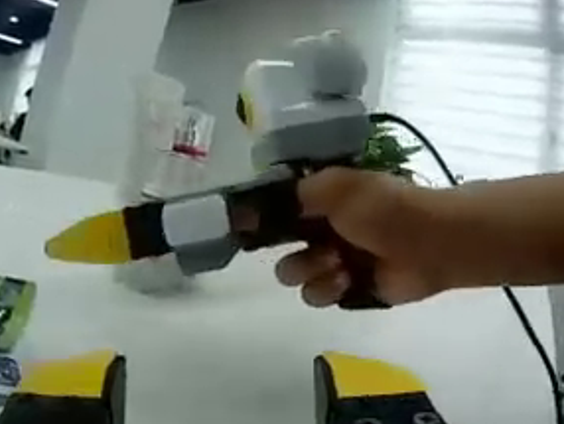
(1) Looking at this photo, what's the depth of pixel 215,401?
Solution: 192 mm
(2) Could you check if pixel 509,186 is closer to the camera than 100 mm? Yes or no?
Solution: No
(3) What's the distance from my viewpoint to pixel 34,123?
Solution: 2504 mm
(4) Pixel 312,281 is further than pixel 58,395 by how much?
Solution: 158 mm
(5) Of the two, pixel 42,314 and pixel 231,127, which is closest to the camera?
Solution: Pixel 42,314
